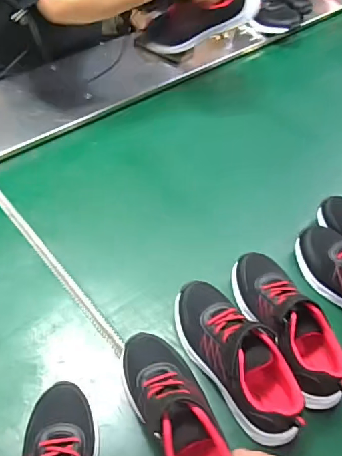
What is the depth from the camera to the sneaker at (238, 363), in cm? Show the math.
Opposite edges: (183, 285), (295, 438)
True span across the view ≈ 26.0 cm
Span in the image = √((295 - 183)² + (438 - 285)²) = 190 px
Focal length ≈ 440 px
Depth = focal length · true span / span in the image = 440 · 26.0 / 190 = 60.2 cm
